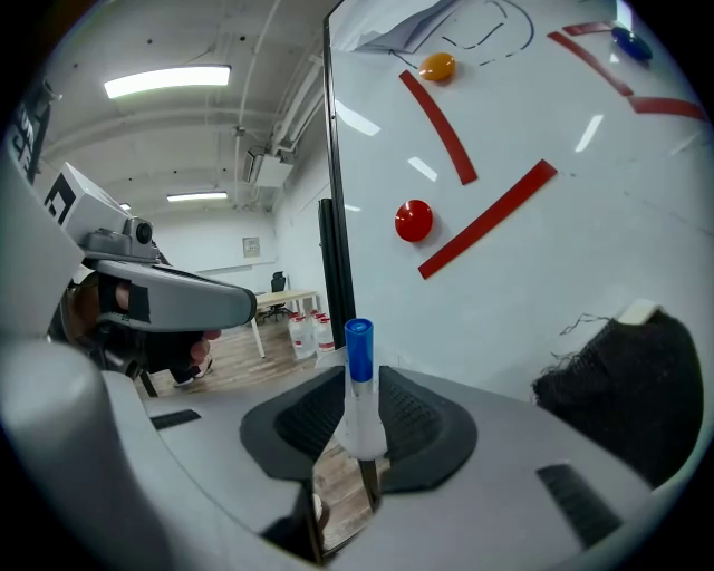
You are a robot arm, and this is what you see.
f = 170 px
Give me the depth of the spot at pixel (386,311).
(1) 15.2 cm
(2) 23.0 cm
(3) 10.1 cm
1
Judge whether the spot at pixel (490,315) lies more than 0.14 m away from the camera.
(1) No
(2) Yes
1
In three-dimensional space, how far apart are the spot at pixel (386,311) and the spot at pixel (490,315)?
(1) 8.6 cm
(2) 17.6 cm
1
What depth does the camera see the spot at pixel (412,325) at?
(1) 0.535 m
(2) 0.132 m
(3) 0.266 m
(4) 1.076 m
2
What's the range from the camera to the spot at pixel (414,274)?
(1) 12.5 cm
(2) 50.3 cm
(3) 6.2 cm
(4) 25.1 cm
1
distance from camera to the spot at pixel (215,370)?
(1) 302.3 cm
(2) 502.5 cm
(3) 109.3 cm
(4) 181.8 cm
4
